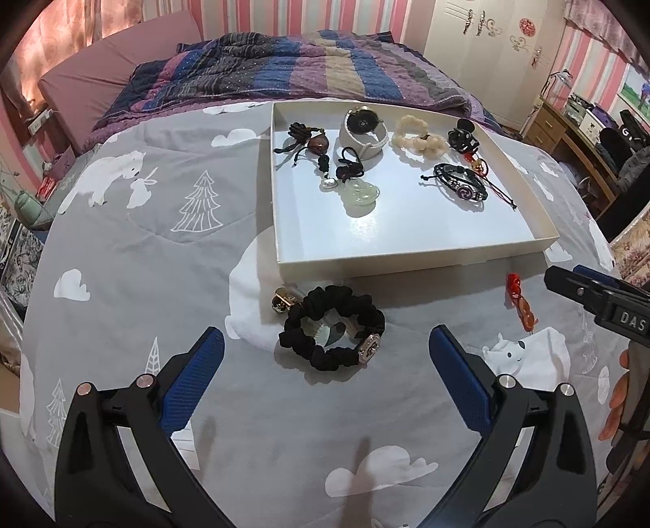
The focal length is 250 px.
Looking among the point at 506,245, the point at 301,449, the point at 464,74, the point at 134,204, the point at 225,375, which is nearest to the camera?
the point at 301,449

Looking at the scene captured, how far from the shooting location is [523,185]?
257 mm

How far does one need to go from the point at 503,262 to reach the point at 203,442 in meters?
0.314

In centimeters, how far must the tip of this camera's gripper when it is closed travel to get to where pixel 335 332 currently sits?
4.6

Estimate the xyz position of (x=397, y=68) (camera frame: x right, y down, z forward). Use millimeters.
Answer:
(427, -1117, 1114)

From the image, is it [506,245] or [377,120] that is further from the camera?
[377,120]

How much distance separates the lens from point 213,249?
0.197 m

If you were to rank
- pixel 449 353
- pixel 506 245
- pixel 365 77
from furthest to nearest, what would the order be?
pixel 365 77, pixel 506 245, pixel 449 353

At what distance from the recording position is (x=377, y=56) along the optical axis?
1211 millimetres

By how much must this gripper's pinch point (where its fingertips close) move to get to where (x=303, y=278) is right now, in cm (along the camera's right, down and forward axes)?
(-1.5, -2.1, 4.8)

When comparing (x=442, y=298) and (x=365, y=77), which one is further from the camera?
(x=365, y=77)

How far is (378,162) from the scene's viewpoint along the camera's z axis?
270 millimetres

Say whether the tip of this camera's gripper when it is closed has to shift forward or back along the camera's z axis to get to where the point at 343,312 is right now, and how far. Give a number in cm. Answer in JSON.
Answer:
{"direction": "forward", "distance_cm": 4.3}

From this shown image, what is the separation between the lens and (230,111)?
31.4 centimetres

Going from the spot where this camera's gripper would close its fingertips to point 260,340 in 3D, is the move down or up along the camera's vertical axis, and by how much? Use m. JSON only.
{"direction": "down", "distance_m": 0.022}

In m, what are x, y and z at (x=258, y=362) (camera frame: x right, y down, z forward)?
(-0.045, 0.071, 0.157)

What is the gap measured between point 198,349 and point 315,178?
0.203 meters

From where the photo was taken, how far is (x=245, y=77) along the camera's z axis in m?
0.898

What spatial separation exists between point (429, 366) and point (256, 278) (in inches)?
5.84

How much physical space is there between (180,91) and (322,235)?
1.232 metres

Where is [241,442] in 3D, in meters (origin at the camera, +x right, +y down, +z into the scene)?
(-0.055, 0.122, 0.127)

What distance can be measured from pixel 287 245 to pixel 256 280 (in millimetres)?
39

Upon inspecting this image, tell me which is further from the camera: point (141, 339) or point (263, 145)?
point (263, 145)

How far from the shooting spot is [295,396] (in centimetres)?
14.8

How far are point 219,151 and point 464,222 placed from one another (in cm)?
29.1

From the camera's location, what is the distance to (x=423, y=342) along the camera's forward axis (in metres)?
0.173

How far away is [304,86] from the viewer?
870 mm
